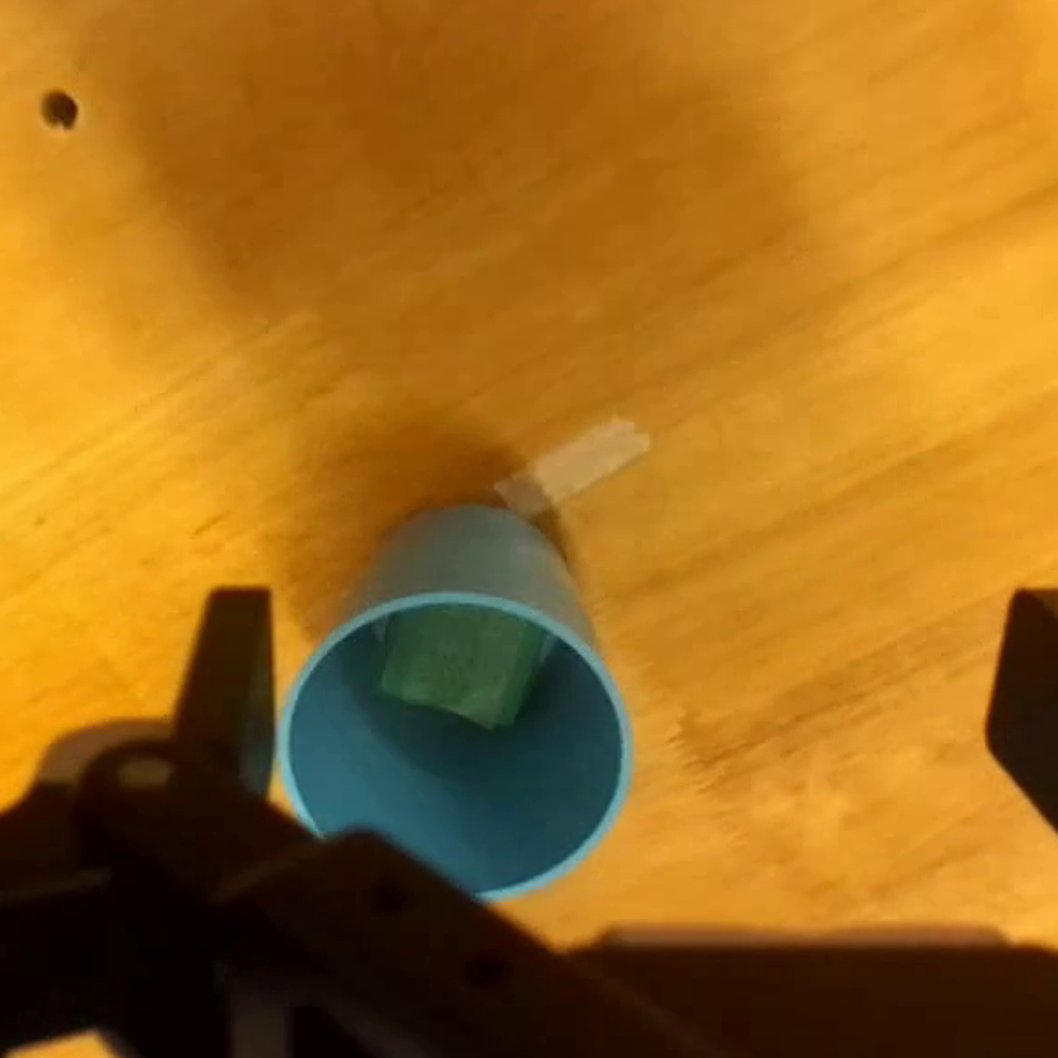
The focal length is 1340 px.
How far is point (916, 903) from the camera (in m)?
0.384
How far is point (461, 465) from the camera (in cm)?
35.0
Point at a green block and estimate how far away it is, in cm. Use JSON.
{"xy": [465, 664], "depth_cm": 34.4}
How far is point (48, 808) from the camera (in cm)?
11.6
